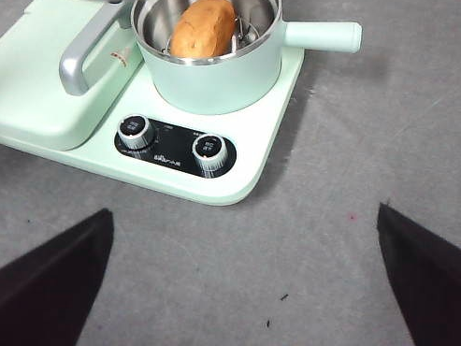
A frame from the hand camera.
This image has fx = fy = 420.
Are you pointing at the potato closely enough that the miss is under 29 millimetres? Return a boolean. False
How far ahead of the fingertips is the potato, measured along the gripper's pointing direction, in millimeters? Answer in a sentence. The axial distance from the jaws to the potato is 321 millimetres.
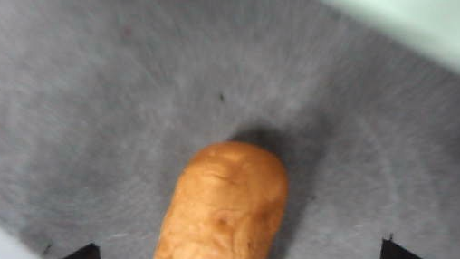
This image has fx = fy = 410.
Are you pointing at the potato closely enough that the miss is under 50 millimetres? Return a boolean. True
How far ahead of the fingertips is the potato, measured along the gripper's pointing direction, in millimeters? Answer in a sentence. The axial distance from the jaws to the potato is 47 millimetres.
